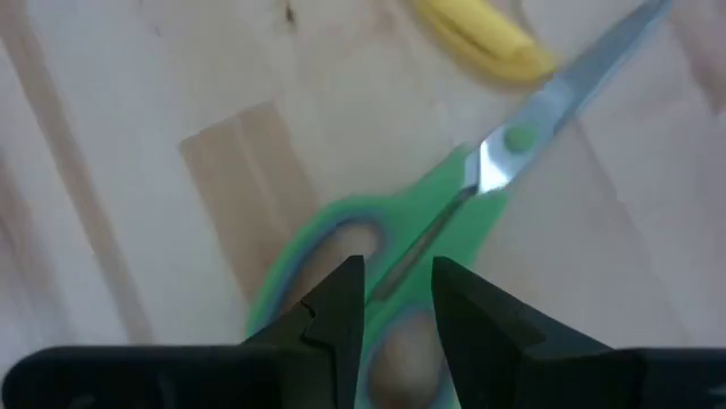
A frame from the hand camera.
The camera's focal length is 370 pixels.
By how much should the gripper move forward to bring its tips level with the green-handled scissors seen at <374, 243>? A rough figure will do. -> 2 cm
